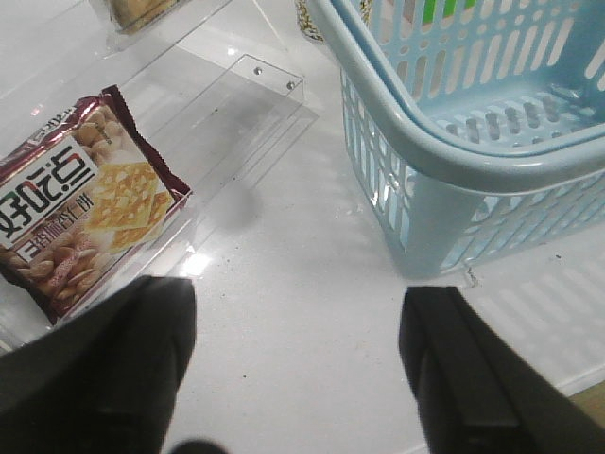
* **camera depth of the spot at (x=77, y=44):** 0.579m.
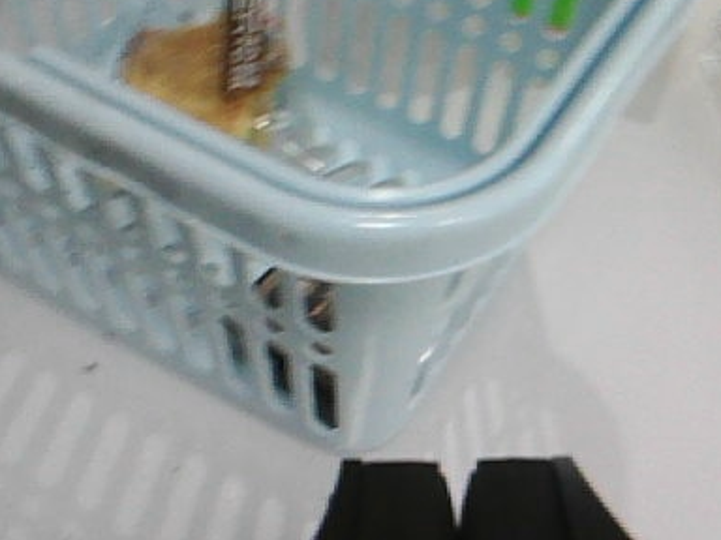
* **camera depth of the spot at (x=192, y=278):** 0.319m.
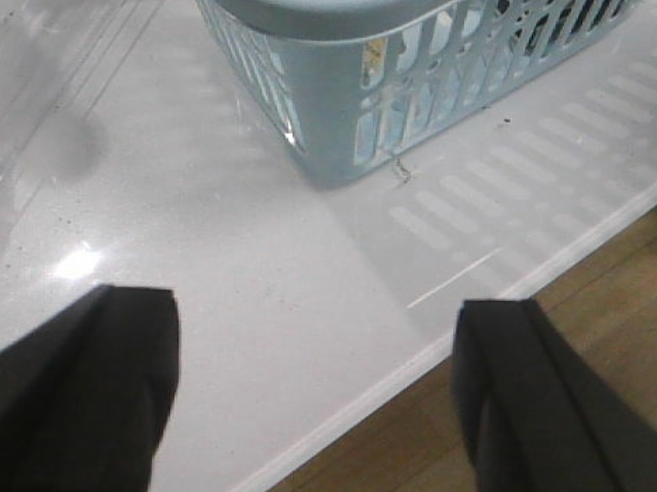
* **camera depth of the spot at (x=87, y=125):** 0.447m.
